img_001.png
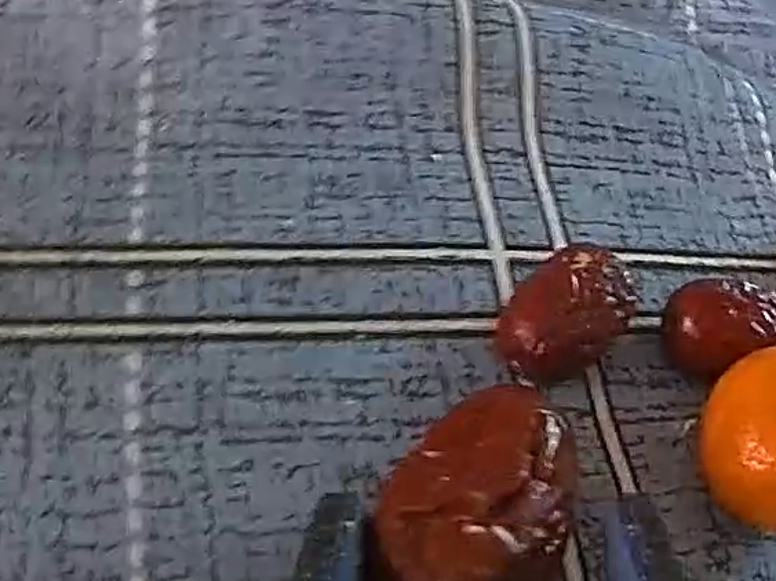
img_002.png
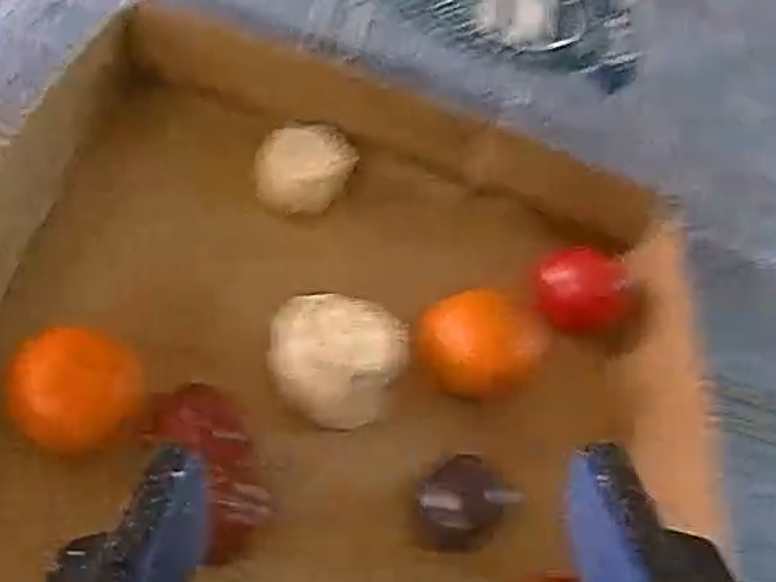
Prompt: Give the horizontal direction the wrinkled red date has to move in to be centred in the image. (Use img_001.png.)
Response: left

